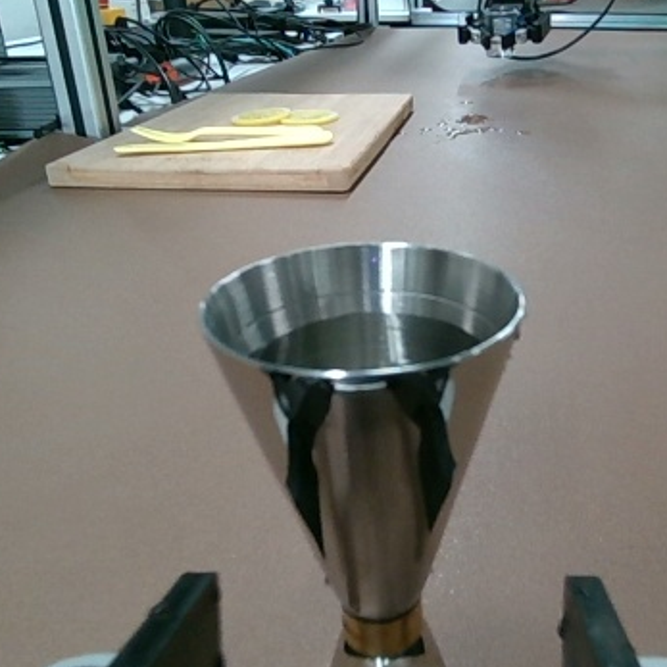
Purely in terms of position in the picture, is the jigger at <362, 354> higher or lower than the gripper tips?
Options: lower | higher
higher
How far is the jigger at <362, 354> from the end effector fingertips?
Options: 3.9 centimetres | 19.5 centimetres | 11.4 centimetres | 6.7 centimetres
6.7 centimetres
